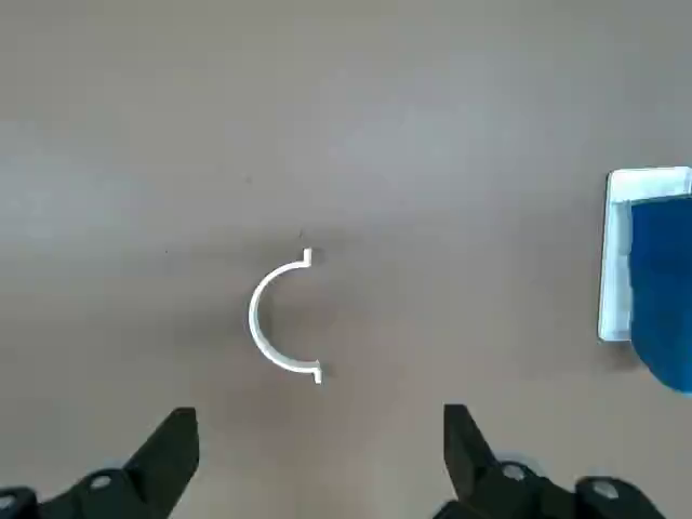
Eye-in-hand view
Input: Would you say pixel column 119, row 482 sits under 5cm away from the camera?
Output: No.
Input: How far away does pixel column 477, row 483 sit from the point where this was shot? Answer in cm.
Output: 9.4cm.
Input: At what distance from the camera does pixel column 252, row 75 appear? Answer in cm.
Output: 22.4cm.
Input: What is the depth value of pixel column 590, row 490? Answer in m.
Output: 0.088m.
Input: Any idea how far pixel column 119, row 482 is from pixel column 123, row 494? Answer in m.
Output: 0.007m.
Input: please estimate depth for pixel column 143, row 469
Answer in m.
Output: 0.106m.
